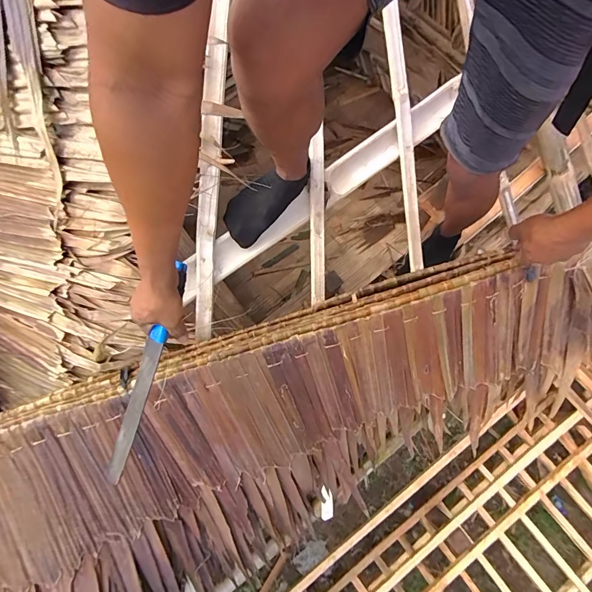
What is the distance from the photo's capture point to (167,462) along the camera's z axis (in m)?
0.724

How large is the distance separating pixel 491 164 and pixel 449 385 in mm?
448

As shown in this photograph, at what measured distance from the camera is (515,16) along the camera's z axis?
439 millimetres

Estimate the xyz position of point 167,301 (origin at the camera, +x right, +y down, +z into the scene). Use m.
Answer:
(-0.173, 0.007, 0.473)

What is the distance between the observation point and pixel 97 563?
72.0cm

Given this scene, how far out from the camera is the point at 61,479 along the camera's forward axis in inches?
27.57

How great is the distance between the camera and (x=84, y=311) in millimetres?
688

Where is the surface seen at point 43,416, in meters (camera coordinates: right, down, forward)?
(-0.485, 0.230, 0.675)

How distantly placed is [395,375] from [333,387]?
0.131 metres

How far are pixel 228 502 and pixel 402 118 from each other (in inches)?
37.87

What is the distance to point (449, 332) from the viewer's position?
67.1cm

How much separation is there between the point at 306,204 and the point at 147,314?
0.432 metres

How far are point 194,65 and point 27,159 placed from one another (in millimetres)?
602

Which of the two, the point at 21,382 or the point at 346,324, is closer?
the point at 346,324

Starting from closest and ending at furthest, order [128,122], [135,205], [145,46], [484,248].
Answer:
[145,46], [128,122], [135,205], [484,248]

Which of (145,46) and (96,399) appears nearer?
(145,46)

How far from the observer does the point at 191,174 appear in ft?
1.201

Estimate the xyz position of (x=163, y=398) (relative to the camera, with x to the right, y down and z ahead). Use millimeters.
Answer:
(-251, 194, 665)

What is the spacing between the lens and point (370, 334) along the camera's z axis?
645mm

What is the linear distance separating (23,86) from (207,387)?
0.663 meters

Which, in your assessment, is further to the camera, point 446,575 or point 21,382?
point 446,575

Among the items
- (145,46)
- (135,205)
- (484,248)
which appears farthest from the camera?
(484,248)

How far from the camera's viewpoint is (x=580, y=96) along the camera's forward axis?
1.521ft
